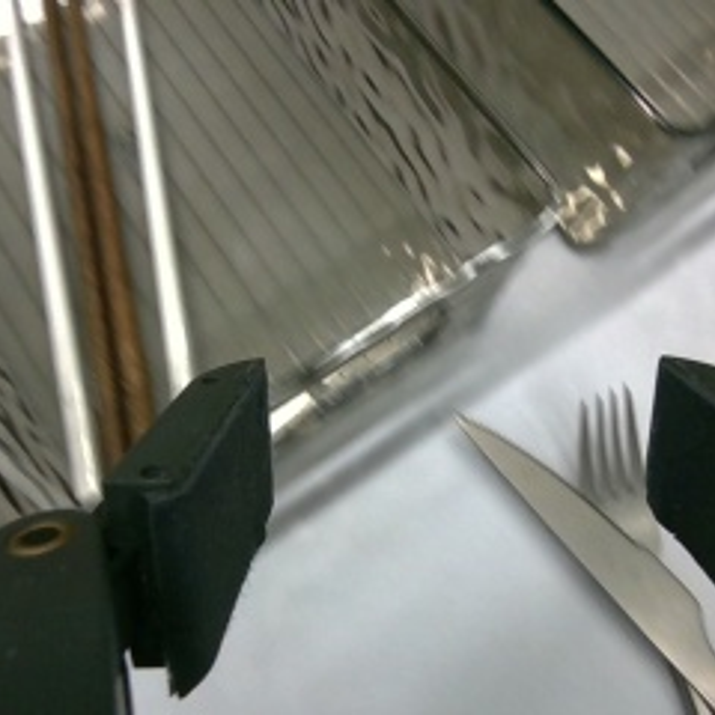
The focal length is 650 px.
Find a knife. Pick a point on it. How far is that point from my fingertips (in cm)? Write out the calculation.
Where the fingertips would meet: pixel (465, 401), depth ≈ 11.4 cm
Knife: pixel (653, 600), depth ≈ 20.6 cm
Ahead = object depth − fingertip depth = 20.6 − 11.4 = 9.2 cm
Right of the fingertips ≈ 6.8 cm
Down from the fingertips ≈ 7.0 cm
Straight-line distance = √(ahead² + right² + down²) = √(9.2² + 6.8² + 7.0²) = 13.4 cm
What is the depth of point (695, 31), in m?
0.276
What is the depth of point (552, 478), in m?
0.211
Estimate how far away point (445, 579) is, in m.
0.207
